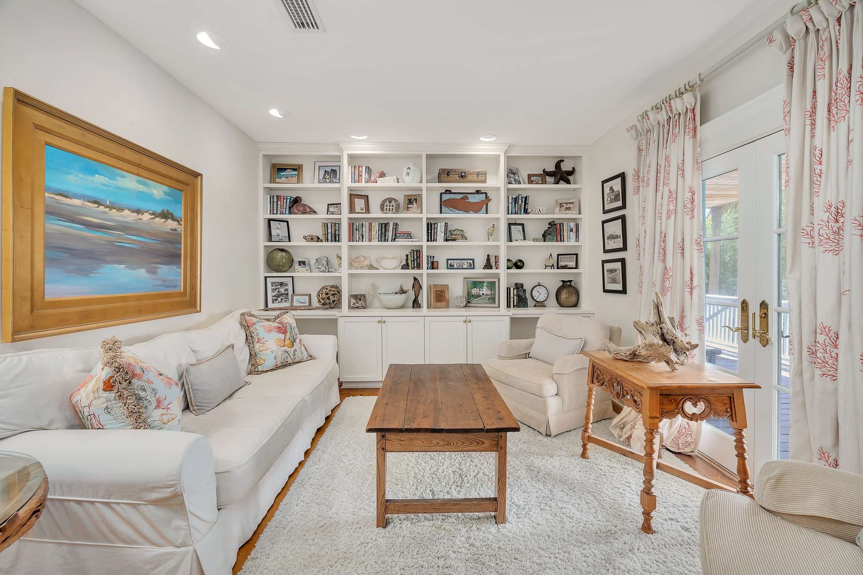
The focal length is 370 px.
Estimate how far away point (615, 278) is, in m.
3.46
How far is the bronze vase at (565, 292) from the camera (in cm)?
405.5
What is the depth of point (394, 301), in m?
4.05
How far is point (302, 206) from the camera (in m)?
4.03
